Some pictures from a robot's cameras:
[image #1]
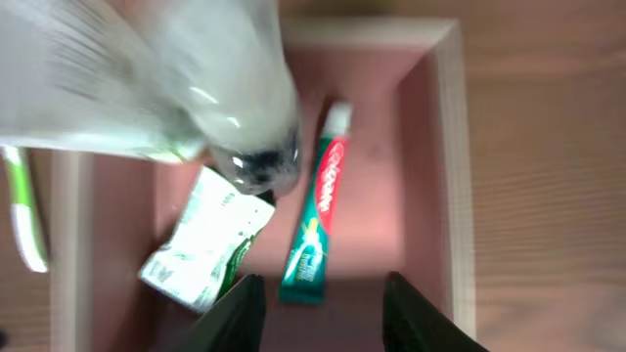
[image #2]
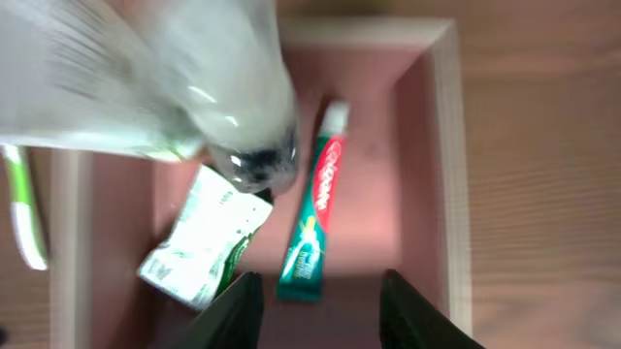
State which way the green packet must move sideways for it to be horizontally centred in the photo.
Right
